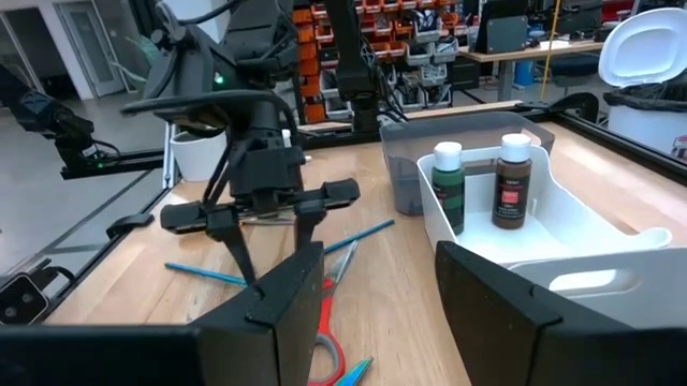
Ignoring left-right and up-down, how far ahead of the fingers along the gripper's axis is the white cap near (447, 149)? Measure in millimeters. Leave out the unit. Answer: 247
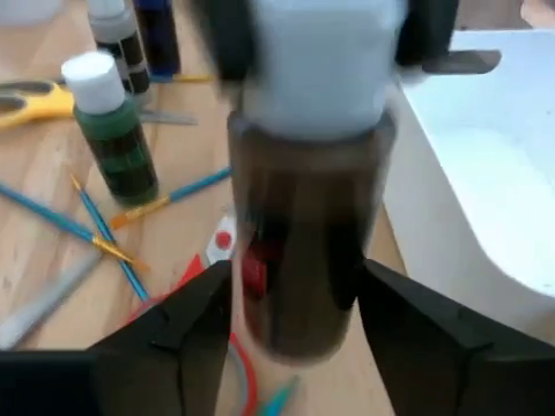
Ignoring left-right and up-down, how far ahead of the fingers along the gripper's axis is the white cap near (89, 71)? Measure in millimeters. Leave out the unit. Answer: 99
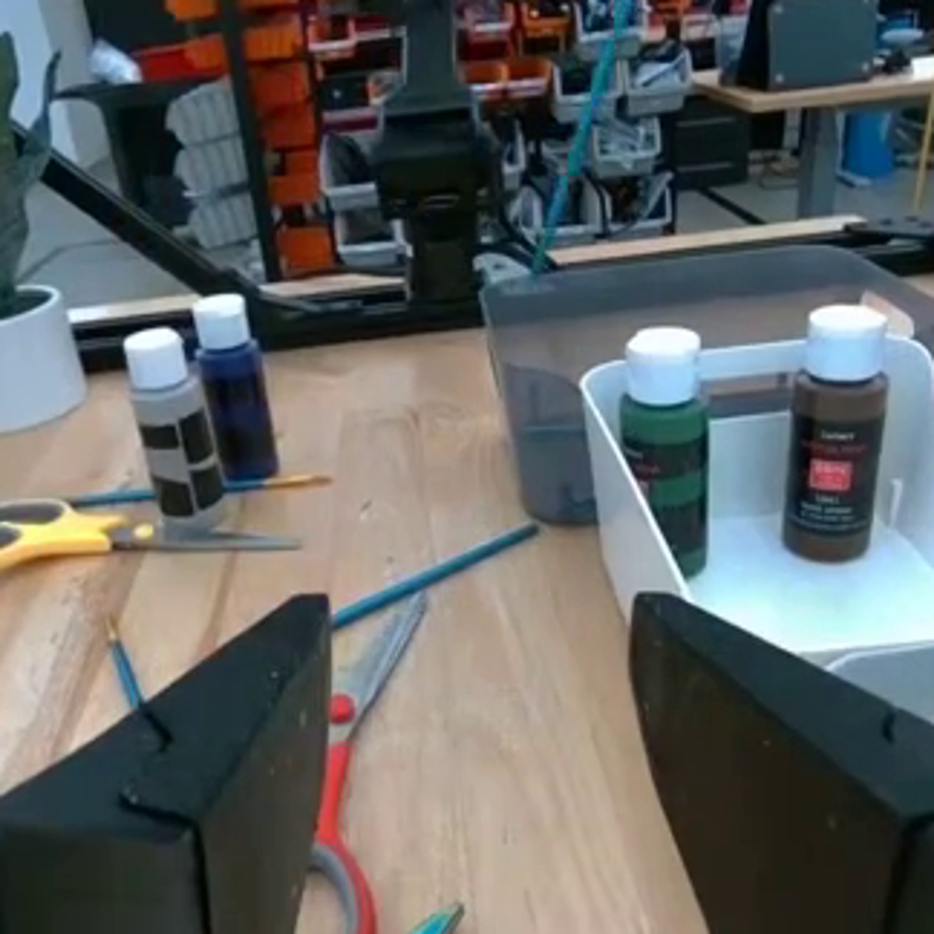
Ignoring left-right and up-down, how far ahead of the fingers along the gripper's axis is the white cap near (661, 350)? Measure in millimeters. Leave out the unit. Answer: 246
